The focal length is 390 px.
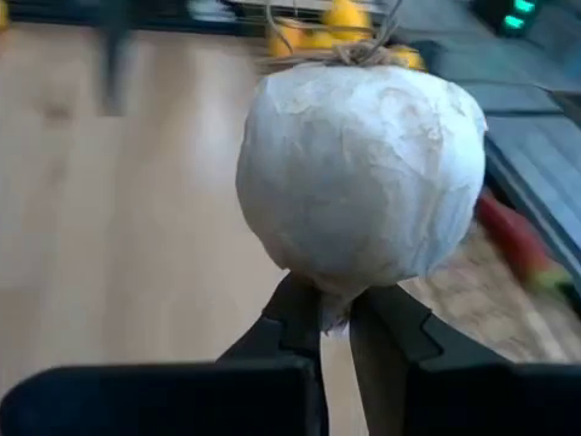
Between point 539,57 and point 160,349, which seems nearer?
point 160,349

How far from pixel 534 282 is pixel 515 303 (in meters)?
0.027

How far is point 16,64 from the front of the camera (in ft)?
1.540

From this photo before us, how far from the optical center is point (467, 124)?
0.257ft

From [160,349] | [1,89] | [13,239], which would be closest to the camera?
[160,349]

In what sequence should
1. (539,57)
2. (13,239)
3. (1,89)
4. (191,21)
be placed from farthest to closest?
(539,57)
(191,21)
(1,89)
(13,239)

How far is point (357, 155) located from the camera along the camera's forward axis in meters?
0.073

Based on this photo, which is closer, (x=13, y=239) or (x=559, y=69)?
(x=13, y=239)

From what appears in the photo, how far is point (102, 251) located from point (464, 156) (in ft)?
1.074

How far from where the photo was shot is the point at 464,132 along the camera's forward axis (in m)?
0.077

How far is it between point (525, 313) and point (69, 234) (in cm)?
42.8

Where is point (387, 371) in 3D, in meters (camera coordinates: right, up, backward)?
(0.017, -0.027, -0.069)

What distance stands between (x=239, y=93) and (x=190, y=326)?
12.69 inches

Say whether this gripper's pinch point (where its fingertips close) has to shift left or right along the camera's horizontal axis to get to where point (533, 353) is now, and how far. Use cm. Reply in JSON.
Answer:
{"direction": "right", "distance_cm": 20.8}

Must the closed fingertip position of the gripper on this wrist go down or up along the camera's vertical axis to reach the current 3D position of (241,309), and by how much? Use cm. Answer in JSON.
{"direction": "down", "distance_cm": 5.7}

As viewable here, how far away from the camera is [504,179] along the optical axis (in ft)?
1.600

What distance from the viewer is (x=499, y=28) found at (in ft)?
11.102

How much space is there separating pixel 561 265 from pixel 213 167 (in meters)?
0.363

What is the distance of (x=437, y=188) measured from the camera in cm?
7.4

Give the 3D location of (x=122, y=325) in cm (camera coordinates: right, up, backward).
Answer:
(-12.8, -8.2, -30.0)

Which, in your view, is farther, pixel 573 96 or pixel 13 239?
pixel 573 96

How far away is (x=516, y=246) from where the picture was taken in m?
0.394

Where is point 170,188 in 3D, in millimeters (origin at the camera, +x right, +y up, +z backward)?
(-120, 30, -393)

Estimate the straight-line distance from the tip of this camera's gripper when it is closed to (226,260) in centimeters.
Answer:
25.3

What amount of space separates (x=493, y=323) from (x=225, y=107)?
1.252ft

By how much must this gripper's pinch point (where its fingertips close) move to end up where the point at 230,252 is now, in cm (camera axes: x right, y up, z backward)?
(-6.5, -1.3, -25.0)

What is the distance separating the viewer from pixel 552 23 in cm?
325.6
